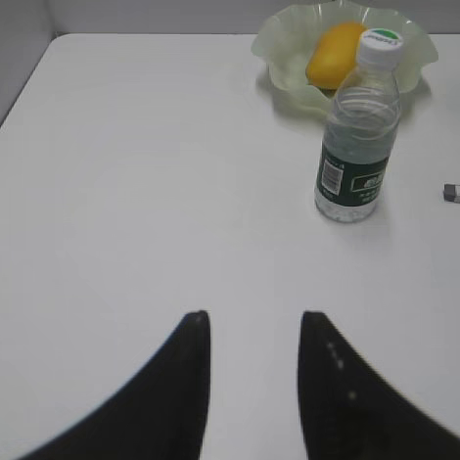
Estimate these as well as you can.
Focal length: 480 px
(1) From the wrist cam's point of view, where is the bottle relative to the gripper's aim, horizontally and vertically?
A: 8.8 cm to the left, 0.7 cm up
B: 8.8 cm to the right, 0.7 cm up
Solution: B
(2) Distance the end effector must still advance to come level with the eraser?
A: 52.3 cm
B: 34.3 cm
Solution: B
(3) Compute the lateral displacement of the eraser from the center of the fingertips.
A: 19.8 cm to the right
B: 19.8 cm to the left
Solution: A
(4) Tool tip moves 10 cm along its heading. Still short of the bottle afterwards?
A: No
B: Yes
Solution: B
